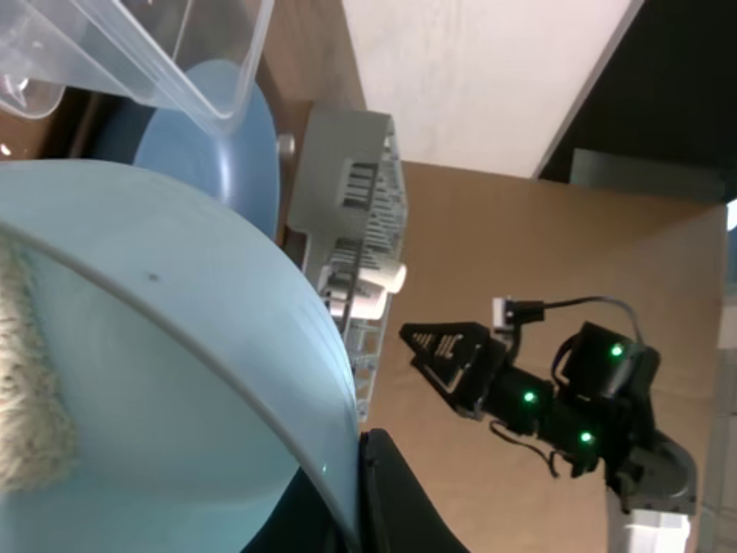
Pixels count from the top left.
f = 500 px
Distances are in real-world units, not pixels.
I'm wondering how far the spot at (x=360, y=66) is from the spot at (x=404, y=423). Approx. 28.2 inches.
How far away from the viewer does the spot at (x=475, y=166) sit? Approx. 43.8 inches.
Which of these two is further from the camera: the spot at (x=734, y=455), the spot at (x=702, y=320)? The spot at (x=734, y=455).
I want the one farther from the camera, the spot at (x=360, y=66) or the spot at (x=206, y=105). The spot at (x=360, y=66).
